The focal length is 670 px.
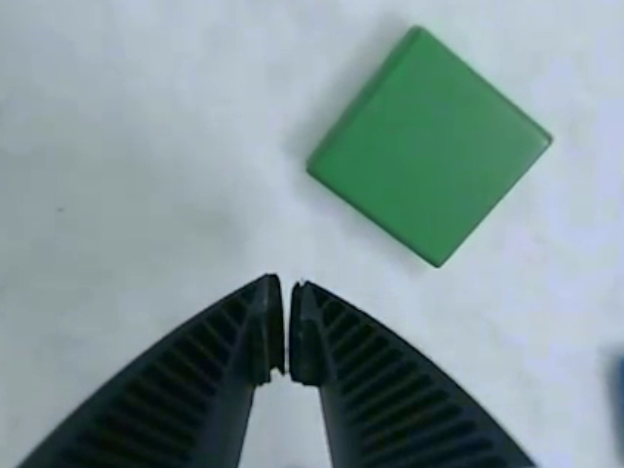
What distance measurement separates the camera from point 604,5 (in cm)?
13.5

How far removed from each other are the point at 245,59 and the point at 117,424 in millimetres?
78

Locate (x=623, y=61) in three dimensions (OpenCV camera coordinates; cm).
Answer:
(6.4, -3.6, 13.8)

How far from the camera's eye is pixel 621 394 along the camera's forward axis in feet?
0.538

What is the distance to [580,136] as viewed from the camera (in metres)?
0.144

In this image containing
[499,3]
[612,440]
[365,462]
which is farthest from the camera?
[612,440]

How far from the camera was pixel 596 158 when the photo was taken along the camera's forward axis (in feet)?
0.476

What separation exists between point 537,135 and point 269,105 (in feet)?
0.182

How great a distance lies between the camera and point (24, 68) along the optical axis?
14.0 cm

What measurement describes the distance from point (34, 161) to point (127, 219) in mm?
23

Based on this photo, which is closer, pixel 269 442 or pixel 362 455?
pixel 362 455

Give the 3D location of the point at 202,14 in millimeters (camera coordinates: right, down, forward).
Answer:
(-22, -45, 136)

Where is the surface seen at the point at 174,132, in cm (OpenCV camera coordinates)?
(-3.0, -2.2, 14.4)

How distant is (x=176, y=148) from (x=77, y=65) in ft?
0.087

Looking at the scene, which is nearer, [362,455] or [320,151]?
[362,455]

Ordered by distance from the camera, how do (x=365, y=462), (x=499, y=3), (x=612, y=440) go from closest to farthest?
(x=365, y=462) → (x=499, y=3) → (x=612, y=440)

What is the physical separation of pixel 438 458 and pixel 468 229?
6.4cm

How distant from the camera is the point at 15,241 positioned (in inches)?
5.97

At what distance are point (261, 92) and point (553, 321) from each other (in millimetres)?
85

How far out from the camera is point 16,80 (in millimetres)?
140

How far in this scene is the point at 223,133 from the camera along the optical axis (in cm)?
14.4

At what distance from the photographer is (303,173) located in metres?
0.146

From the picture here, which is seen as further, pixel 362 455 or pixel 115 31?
pixel 115 31
